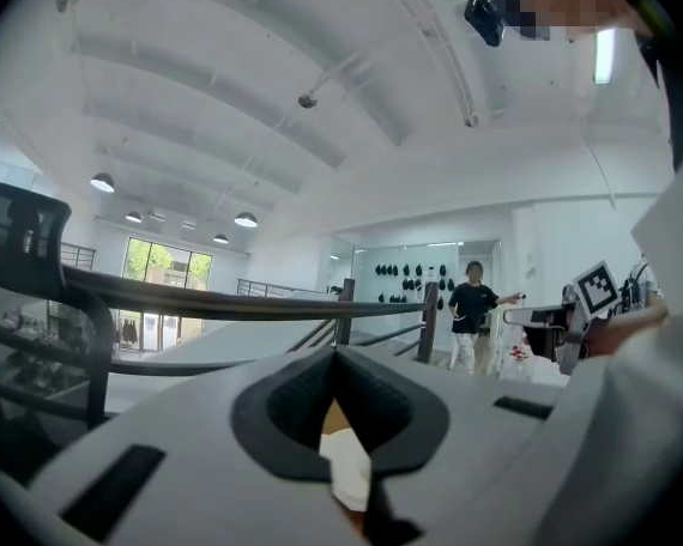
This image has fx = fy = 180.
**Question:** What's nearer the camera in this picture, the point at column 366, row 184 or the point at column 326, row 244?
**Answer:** the point at column 366, row 184

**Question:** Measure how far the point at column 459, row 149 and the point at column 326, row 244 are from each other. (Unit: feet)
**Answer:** about 10.9 feet

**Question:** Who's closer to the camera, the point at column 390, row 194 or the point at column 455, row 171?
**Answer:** the point at column 455, row 171

